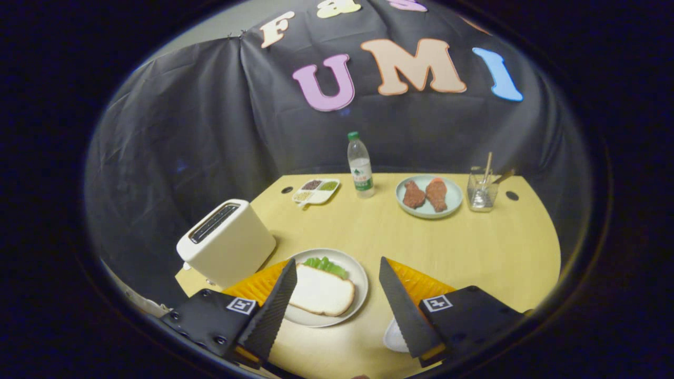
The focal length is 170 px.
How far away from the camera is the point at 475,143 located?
0.488 metres

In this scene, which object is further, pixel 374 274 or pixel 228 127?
pixel 228 127

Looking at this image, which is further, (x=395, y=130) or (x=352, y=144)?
(x=395, y=130)

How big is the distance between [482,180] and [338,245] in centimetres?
43.9

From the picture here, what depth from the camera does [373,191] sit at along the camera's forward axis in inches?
21.77

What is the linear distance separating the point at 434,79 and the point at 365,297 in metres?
0.744

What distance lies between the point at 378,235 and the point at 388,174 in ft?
1.147

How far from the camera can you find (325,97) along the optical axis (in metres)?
0.636

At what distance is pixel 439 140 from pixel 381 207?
39.8 centimetres

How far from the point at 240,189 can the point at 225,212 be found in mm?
539

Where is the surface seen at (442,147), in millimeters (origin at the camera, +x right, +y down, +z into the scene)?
(399, -222, 579)

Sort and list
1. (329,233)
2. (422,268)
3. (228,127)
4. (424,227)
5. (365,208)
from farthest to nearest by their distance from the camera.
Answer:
(228,127) > (365,208) > (329,233) > (424,227) > (422,268)

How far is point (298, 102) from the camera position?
0.688 m

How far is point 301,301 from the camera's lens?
24.4 cm

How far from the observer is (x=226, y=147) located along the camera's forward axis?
69.7 centimetres

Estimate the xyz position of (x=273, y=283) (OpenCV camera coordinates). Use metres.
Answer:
(-0.046, 0.067, 0.095)

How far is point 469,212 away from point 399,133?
436mm

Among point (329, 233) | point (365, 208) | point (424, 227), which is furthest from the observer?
point (365, 208)

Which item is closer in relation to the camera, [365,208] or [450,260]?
[450,260]

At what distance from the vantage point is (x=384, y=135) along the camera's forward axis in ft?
2.164

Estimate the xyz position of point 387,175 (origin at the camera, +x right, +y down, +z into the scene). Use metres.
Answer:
(0.177, -0.097, 0.661)

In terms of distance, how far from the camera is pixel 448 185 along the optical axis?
0.473m

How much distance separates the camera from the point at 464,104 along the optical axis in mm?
412
